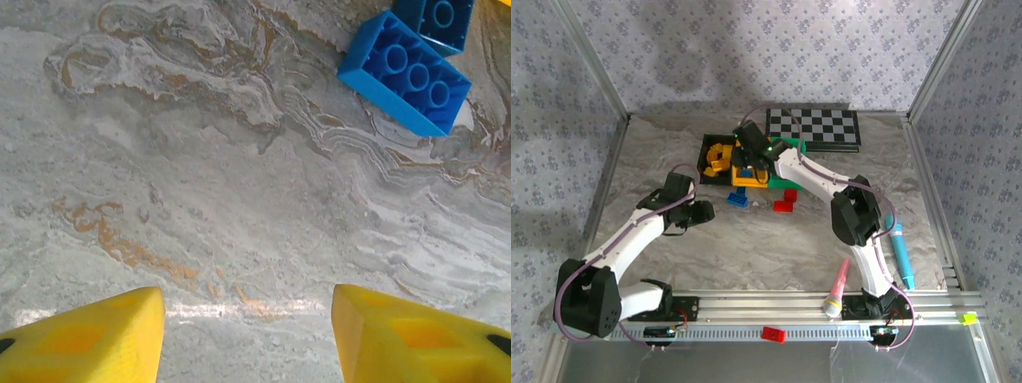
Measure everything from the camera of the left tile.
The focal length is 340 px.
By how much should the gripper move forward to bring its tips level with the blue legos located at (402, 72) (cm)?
About 10.2 cm, forward only.

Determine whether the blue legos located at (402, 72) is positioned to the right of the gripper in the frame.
Yes

